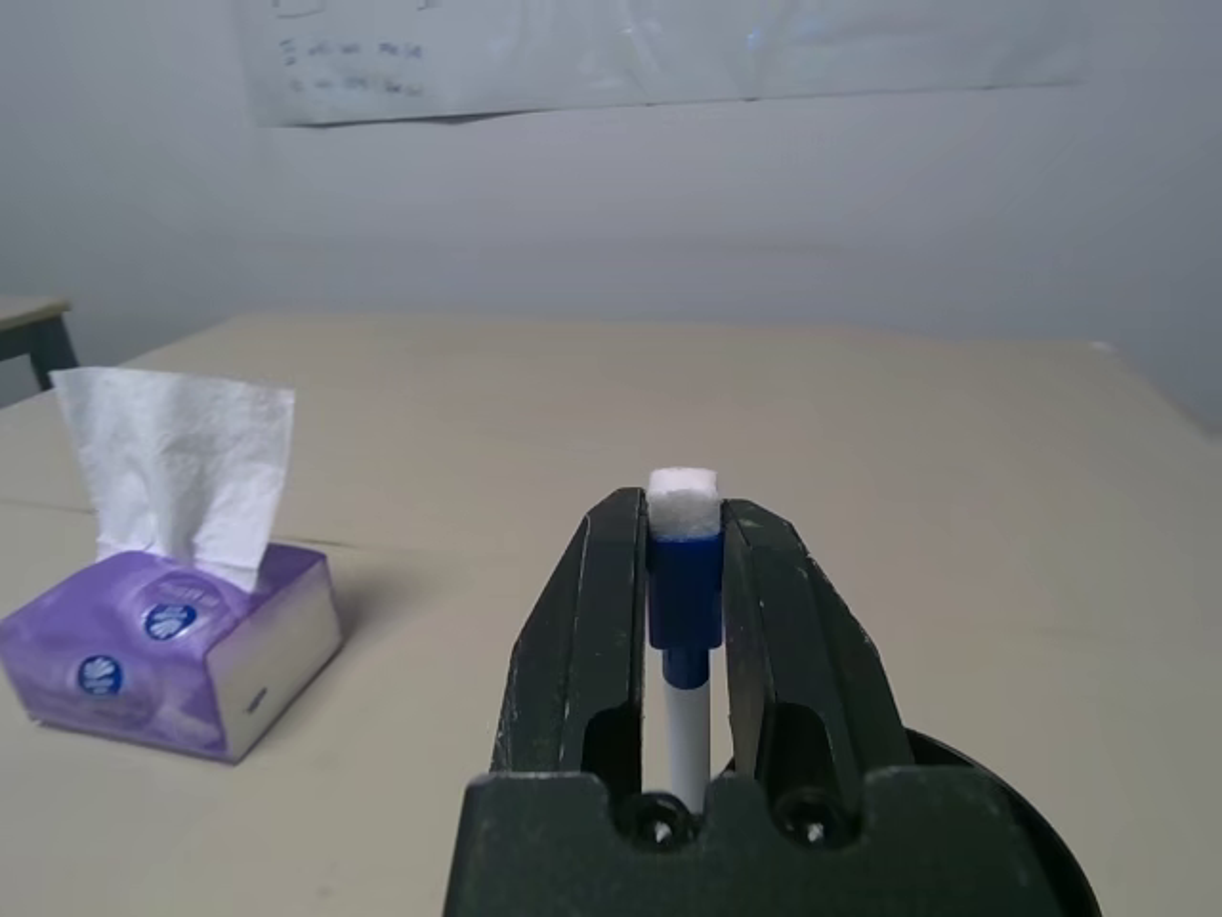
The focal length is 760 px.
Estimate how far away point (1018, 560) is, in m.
0.480
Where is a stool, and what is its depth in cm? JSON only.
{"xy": [31, 319], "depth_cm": 125.7}
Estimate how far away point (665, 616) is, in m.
0.128
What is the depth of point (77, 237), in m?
1.714
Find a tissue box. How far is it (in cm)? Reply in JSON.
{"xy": [149, 650], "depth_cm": 33.4}
